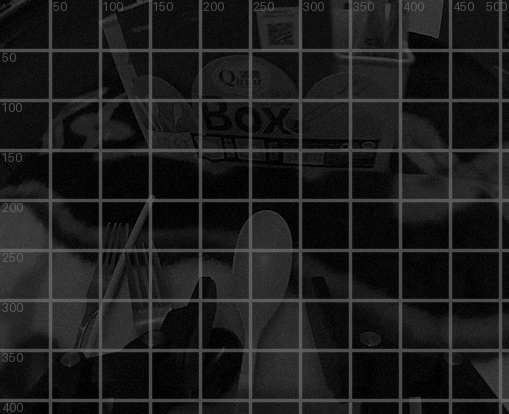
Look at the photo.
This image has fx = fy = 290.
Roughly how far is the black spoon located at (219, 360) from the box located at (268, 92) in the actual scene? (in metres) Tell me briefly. Approximately 0.133 meters.
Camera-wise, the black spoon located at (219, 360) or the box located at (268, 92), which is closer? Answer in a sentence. That would be the black spoon.
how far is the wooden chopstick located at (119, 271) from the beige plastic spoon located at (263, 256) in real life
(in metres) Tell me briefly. Straight line: 0.086 meters.
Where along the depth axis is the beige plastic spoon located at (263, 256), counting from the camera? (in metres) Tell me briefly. About 0.138 meters from the camera.
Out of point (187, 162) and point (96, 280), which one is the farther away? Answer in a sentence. Point (187, 162), it's more distant.
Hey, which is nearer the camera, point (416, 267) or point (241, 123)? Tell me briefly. point (416, 267)
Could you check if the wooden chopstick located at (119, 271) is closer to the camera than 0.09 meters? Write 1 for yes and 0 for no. 0
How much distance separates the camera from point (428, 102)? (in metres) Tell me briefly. Estimated at 0.219 meters.
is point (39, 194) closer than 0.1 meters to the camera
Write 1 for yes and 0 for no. 0
